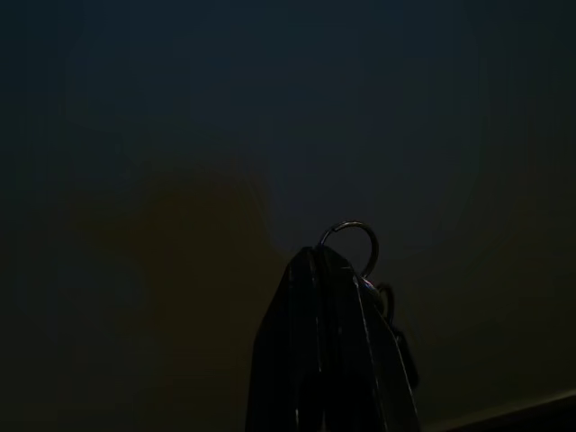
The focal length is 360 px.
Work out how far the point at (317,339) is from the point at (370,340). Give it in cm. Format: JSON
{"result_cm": 1.1}
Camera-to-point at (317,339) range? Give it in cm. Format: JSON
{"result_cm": 7.5}
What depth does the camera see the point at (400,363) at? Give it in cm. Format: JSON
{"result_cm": 7.0}
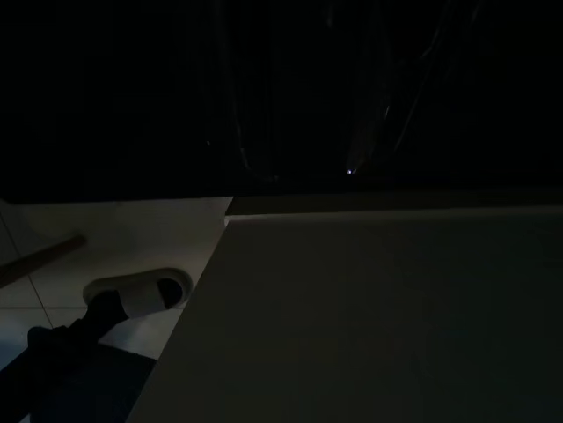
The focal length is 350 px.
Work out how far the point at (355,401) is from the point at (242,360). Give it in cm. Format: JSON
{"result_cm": 10.6}
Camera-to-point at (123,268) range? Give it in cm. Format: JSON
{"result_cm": 82.5}
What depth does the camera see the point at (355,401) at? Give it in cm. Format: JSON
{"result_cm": 27.8}
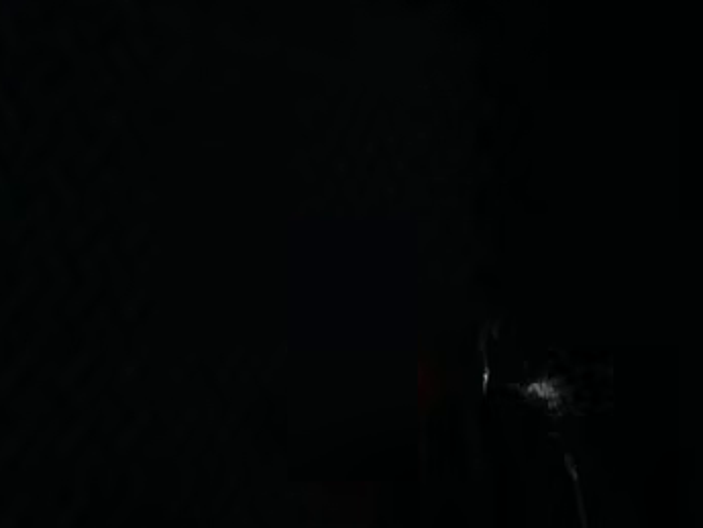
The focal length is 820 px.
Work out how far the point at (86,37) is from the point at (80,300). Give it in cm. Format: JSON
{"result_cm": 13.7}
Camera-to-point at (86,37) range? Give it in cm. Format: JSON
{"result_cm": 44.2}
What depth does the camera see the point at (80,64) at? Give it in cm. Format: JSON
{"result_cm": 43.7}
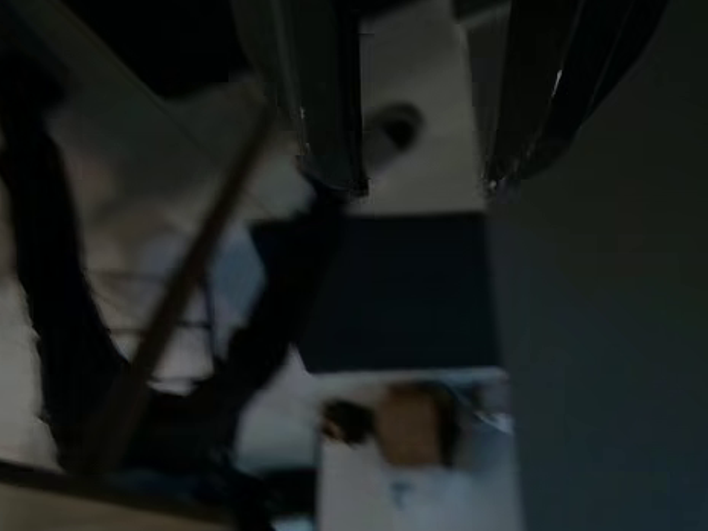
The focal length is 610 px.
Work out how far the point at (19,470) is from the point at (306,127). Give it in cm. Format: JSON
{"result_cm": 61.7}
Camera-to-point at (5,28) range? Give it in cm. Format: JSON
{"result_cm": 91.7}
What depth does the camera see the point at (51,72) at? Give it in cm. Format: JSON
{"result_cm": 99.8}
